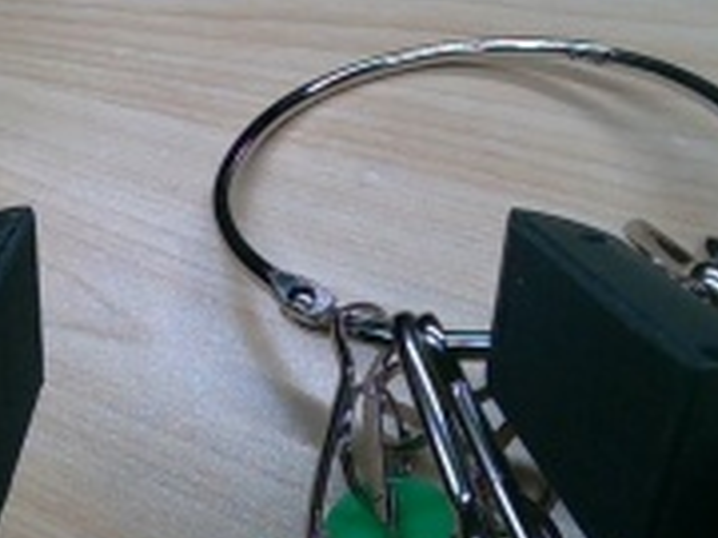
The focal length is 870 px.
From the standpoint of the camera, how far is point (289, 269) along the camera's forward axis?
0.15 m

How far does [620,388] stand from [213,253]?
0.299 feet

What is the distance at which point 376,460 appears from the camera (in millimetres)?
120

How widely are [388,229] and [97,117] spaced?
0.221ft

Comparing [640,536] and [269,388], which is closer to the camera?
[640,536]

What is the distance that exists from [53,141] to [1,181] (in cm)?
1.4

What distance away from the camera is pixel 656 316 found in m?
0.08

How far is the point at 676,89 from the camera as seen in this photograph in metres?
0.18

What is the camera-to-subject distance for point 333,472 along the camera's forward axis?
0.407 feet

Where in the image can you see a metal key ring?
(500, 165)

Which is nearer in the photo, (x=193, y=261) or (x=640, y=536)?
(x=640, y=536)

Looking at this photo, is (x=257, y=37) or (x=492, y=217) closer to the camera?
(x=492, y=217)

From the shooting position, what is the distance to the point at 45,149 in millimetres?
171

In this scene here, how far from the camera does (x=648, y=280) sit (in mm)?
85

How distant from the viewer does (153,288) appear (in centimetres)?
15.1

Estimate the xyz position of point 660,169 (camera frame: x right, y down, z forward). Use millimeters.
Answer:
(53, -18, 167)

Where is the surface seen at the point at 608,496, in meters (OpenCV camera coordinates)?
(0.021, 0.020, 0.082)
